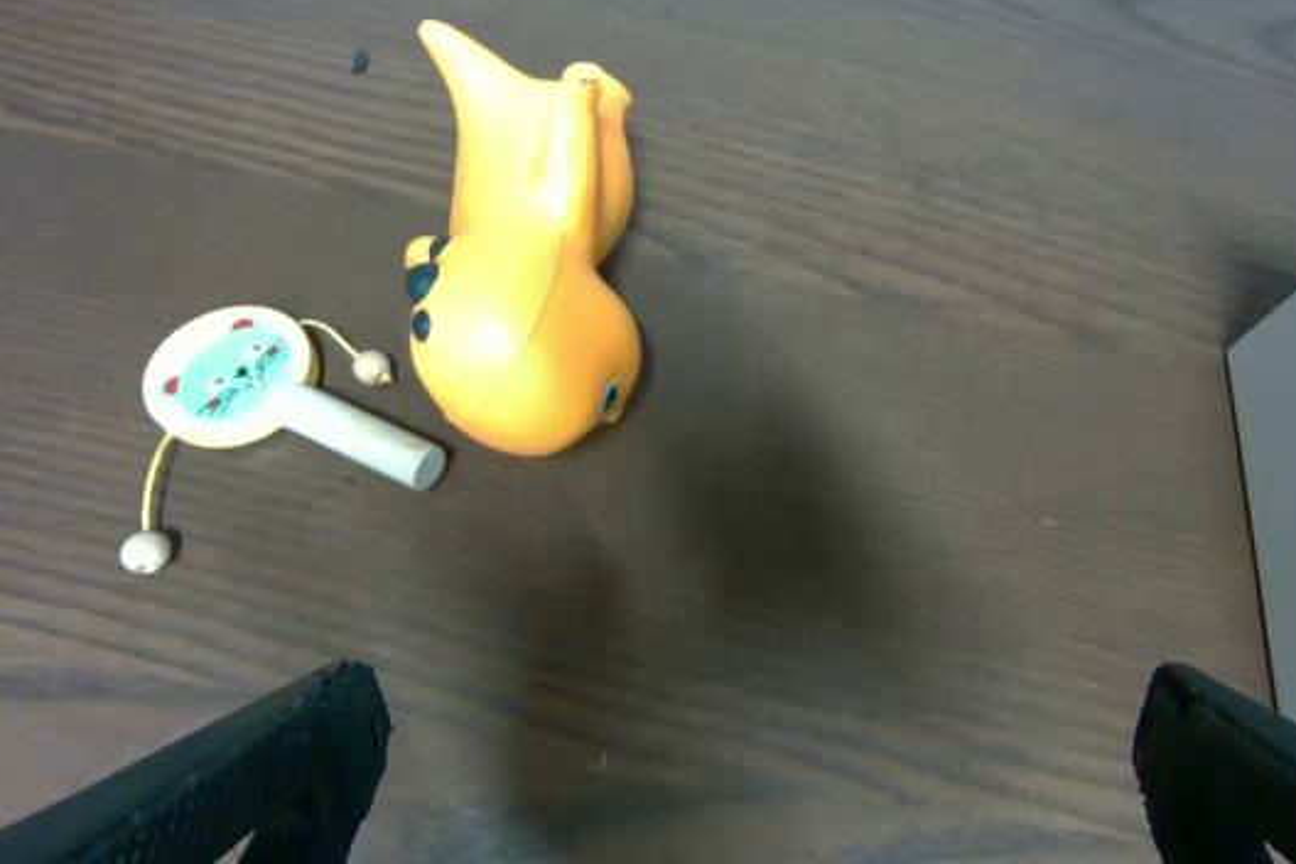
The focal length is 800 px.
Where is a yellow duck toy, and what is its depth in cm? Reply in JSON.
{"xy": [524, 322], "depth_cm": 21.6}
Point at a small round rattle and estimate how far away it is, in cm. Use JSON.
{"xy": [234, 369], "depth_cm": 25.6}
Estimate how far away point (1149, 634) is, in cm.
26.8
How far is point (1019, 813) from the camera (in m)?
0.24
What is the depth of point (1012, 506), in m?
0.28
